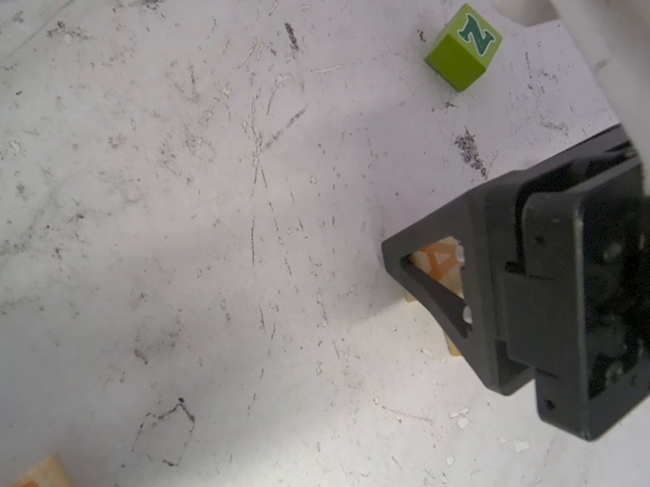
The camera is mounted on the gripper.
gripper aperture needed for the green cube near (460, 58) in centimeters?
3.1 cm
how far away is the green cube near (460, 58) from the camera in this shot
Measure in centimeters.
23.1 cm
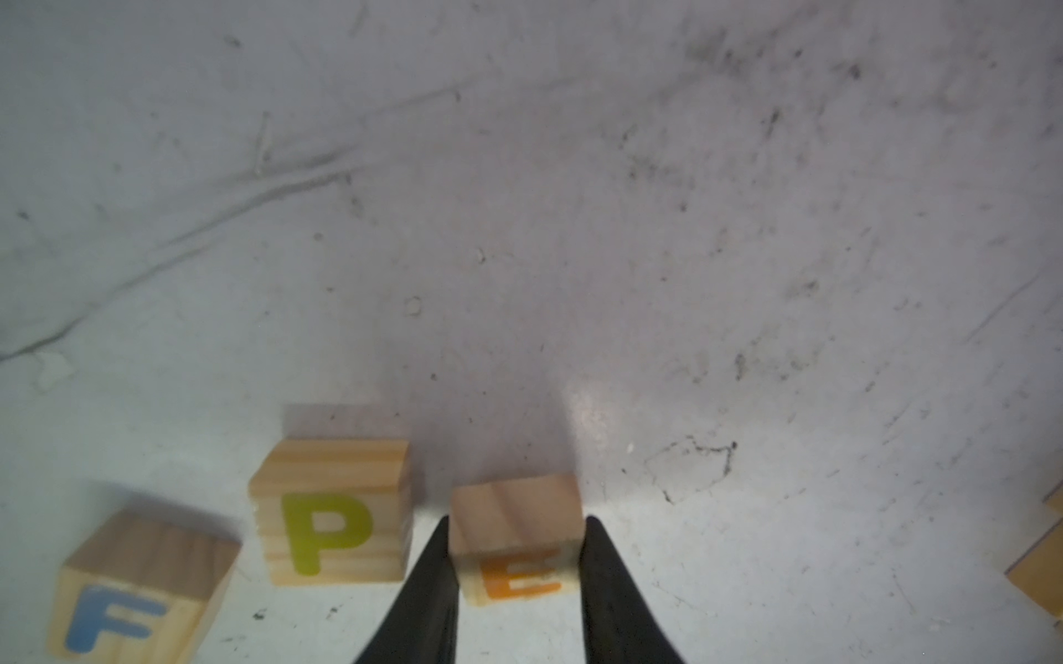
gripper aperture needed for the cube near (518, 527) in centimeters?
3.0 cm
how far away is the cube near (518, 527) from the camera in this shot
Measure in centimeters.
8.4 cm
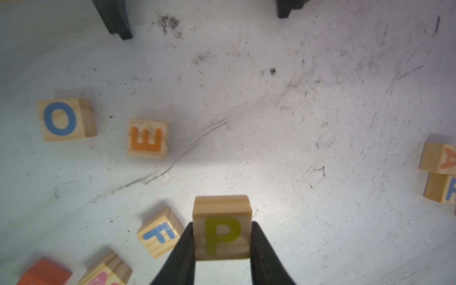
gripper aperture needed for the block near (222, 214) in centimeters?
3.0 cm
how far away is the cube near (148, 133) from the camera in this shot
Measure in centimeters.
13.2 cm
